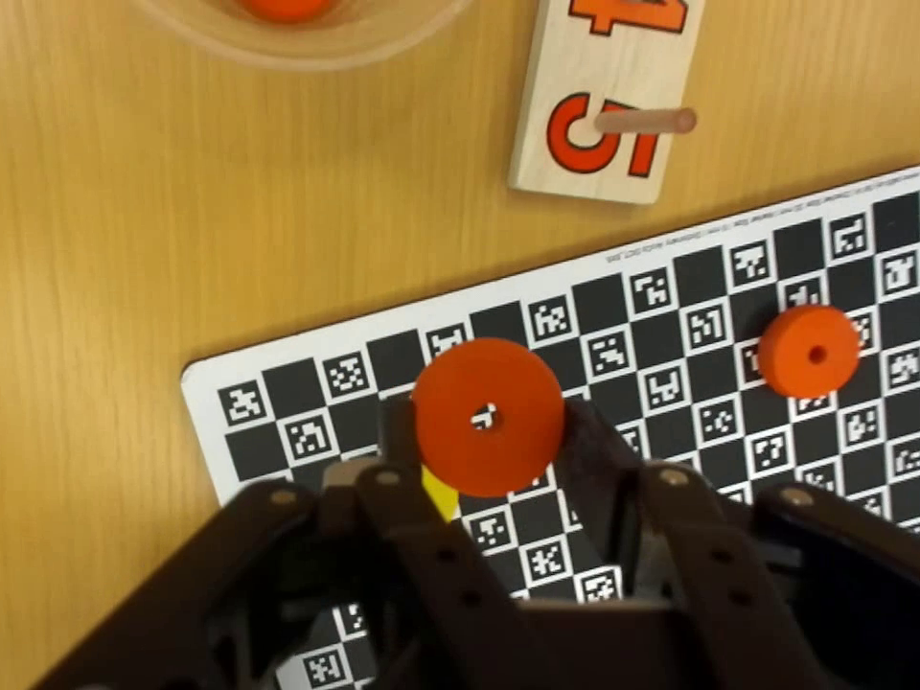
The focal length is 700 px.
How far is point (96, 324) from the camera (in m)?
0.254
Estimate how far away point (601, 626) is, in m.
0.093
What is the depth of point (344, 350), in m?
0.261
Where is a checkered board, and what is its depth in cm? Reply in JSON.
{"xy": [642, 317], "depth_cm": 26.9}
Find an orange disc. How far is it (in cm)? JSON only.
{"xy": [489, 372], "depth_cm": 16.5}
